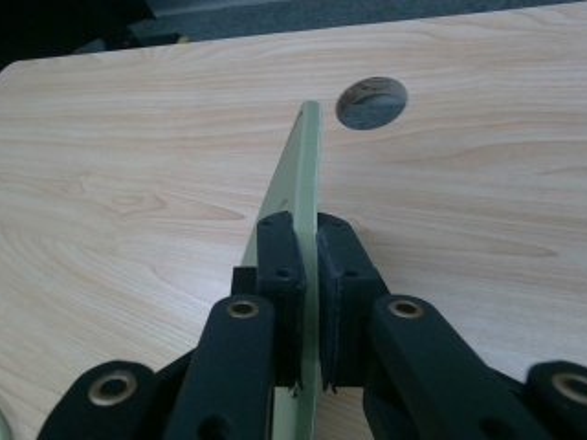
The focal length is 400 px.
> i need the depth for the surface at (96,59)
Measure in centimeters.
45.4 centimeters
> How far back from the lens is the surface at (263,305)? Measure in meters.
0.074 meters
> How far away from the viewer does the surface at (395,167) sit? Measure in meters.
0.253 meters
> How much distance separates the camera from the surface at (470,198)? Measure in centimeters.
22.8 centimeters
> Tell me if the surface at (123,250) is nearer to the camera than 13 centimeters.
no
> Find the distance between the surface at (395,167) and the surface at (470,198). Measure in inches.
1.9 inches
